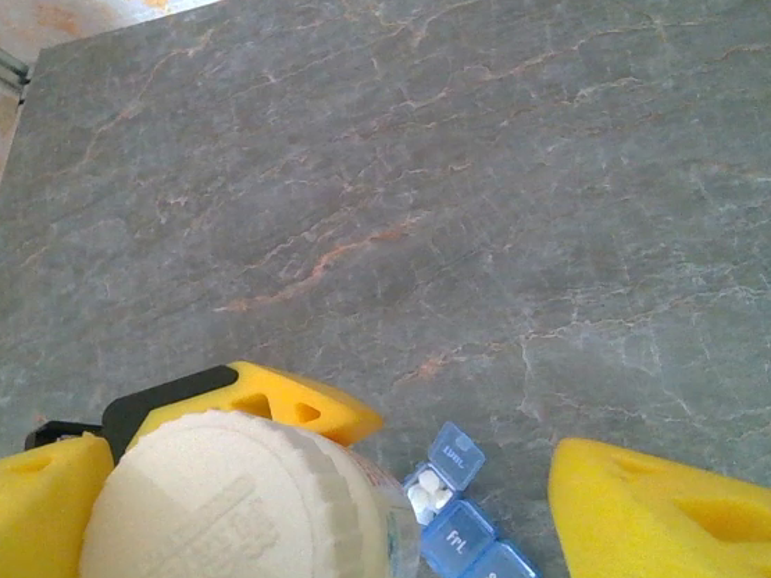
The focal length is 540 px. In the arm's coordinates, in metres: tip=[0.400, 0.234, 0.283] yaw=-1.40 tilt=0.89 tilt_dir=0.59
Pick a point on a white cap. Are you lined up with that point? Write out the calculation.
White cap: pixel (225, 505)
Going straight down, the gripper lands at: (334, 465)
Gap right in the picture ≈ -0.005 m
Gap up in the picture ≈ -0.004 m
Picture right, in the arm's axes = (cos(yaw), sin(yaw)) = (cos(-1.40), sin(-1.40)) = (0.170, -0.985)
Picture up, in the arm's axes = (-sin(yaw), cos(yaw)) = (0.985, 0.170)
Move = gap right × picture right + gap up × picture up = -0.005 × (0.170, -0.985) + (-0.004) × (0.985, 0.170) = (-0.005, 0.004) m
Target = tip + move = (0.400, 0.234) + (-0.005, 0.004) = (0.395, 0.238) m
Distance to move = √((-0.005)² + 0.004²) = 0.006 m
Lined up (within 0.02 m)? 0.006 < 0.02, so yes
